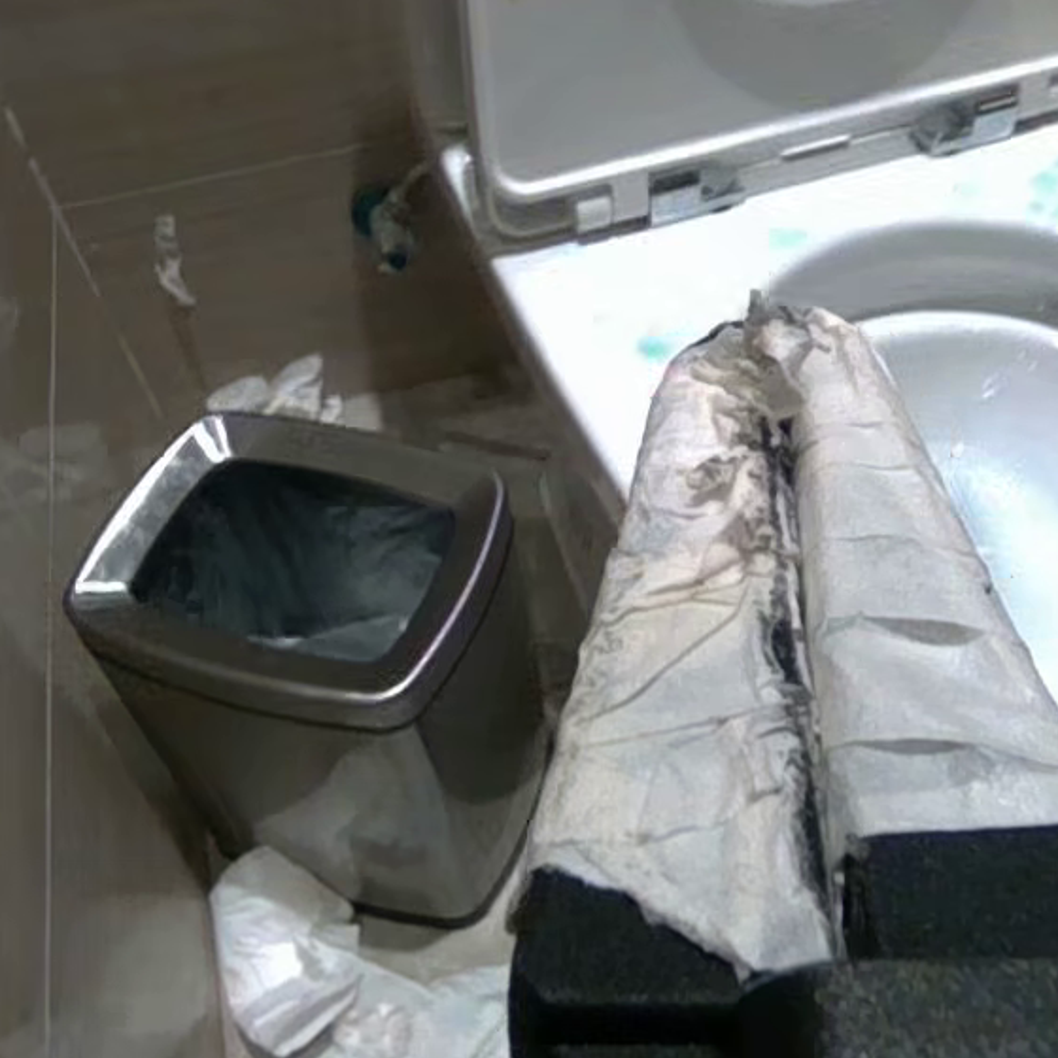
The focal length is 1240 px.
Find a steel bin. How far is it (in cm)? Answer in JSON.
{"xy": [297, 658], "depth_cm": 64.1}
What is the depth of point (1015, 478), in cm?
73.8
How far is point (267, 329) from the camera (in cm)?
109.5
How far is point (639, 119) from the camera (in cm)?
63.3
